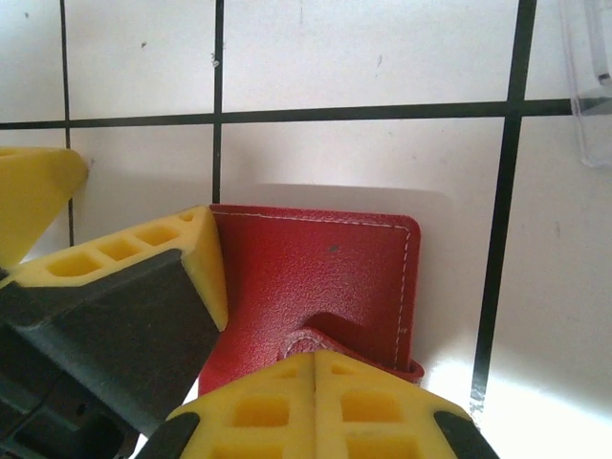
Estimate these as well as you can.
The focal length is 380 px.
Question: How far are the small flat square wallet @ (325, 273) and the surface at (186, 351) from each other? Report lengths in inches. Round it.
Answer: My estimate is 2 inches.

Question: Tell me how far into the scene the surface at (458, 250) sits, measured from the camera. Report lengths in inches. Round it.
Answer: 4 inches or so.

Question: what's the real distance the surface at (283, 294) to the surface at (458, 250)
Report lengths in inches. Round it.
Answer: Roughly 2 inches in a straight line.

